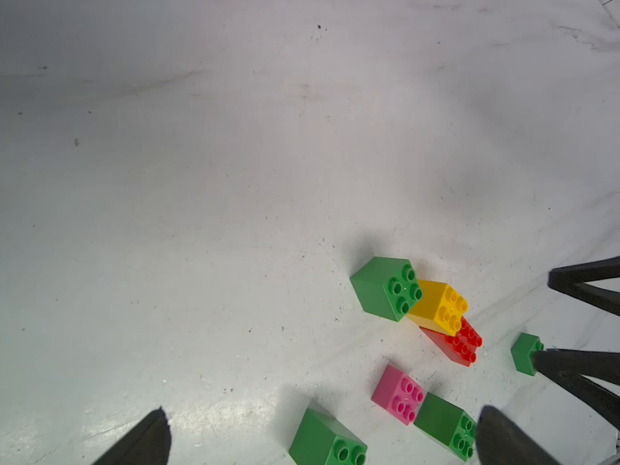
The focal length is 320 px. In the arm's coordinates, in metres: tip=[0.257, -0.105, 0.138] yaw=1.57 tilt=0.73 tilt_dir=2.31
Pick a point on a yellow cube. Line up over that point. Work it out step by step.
Yellow cube: pixel (437, 313)
Where the gripper would land: (201, 326)
Gap right in the image ≈ 0.154 m
Gap up in the image ≈ 0.000 m
Image right, in the arm's axes = (cos(yaw), sin(yaw)) = (cos(1.57), sin(1.57)) = (0.001, 1.000)
Image up, in the arm's axes = (-sin(yaw), cos(yaw)) = (-1.000, 0.001)
Move = gap right * image right + gap up * image up = 0.154 * (0.001, 1.000) + 0.000 * (-1.000, 0.001) = (0.000, 0.154) m
New position = tip + move = (0.257, -0.105) + (0.000, 0.154) = (0.257, 0.049) m
Length of the move = sqrt(0.000^2 + 0.154^2) = 0.154 m
Already lined up (within 0.02 m)? 0.154 >= 0.02, so no
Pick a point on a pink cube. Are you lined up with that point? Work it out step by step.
Pink cube: pixel (399, 394)
Where the gripper would land: (201, 326)
Gap right in the image ≈ 0.153 m
Gap up in the image ≈ -0.069 m
Image right, in the arm's axes = (cos(yaw), sin(yaw)) = (cos(1.57), sin(1.57)) = (0.001, 1.000)
Image up, in the arm's axes = (-sin(yaw), cos(yaw)) = (-1.000, 0.001)
Move = gap right * image right + gap up * image up = 0.153 * (0.001, 1.000) + (-0.069) * (-1.000, 0.001) = (0.069, 0.153) m
New position = tip + move = (0.257, -0.105) + (0.069, 0.153) = (0.326, 0.048) m
Length of the move = sqrt(0.069^2 + 0.153^2) = 0.168 m
Lined up (within 0.02 m)? 0.168 >= 0.02, so no
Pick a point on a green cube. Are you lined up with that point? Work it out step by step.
Green cube: pixel (327, 451)
Where the gripper would land: (201, 326)
Gap right in the image ≈ 0.069 m
Gap up in the image ≈ -0.077 m
Image right, in the arm's axes = (cos(yaw), sin(yaw)) = (cos(1.57), sin(1.57)) = (0.001, 1.000)
Image up, in the arm's axes = (-sin(yaw), cos(yaw)) = (-1.000, 0.001)
Move = gap right * image right + gap up * image up = 0.069 * (0.001, 1.000) + (-0.077) * (-1.000, 0.001) = (0.077, 0.069) m
New position = tip + move = (0.257, -0.105) + (0.077, 0.069) = (0.334, -0.036) m
Length of the move = sqrt(0.077^2 + 0.069^2) = 0.103 m
Lined up (within 0.02 m)? 0.103 >= 0.02, so no
